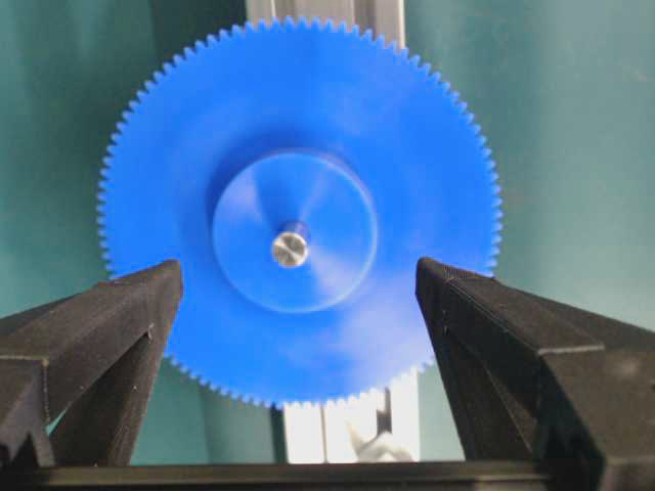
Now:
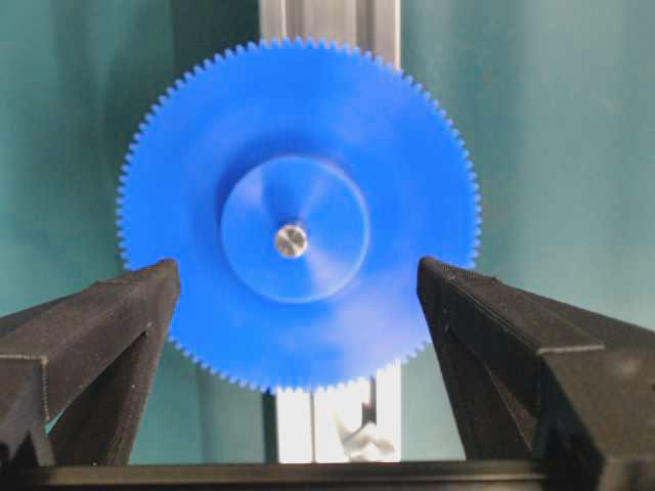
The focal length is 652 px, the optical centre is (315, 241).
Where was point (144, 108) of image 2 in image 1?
[122, 105]
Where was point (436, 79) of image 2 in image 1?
[446, 56]
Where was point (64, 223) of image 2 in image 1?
[47, 230]
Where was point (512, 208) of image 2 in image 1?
[534, 195]
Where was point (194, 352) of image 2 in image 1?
[192, 367]
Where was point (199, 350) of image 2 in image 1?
[196, 366]
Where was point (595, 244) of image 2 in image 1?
[626, 232]
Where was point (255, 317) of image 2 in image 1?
[255, 329]
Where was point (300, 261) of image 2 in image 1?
[301, 269]
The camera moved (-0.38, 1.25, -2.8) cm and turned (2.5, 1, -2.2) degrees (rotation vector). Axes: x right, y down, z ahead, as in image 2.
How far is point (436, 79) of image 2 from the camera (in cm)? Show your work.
In image 1: (446, 56)
Lens distortion: small
With the camera's turn undone = (446, 56) rotated by (-2.5, -1, 2.2) degrees = (439, 92)
Parallax in y = 92 − 79 = 13 px
Pixels from centre = 92 − 241 = -149 px
Depth = (focal length × move down − pixels from centre × move ahead) ÷ parallax = (652 × 1.25 − (-149) × (-2.8)) ÷ 13 = (815 − 417.2) ÷ 13 = 397.8 ÷ 13 = 30.6 cm
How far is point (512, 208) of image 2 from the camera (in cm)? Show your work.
In image 1: (534, 195)
Lens distortion: small
With the camera's turn undone = (534, 195) rotated by (-2.5, -1, 2.2) degrees = (522, 232)
Parallax in y = 232 − 208 = 24 px
Pixels from centre = 232 − 241 = -9 px
Depth = (focal length × move down − pixels from centre × move ahead) ÷ parallax = (652 × 1.25 − (-9) × (-2.8)) ÷ 24 = (815 − 25.2) ÷ 24 = 789.8 ÷ 24 = 32.9 cm
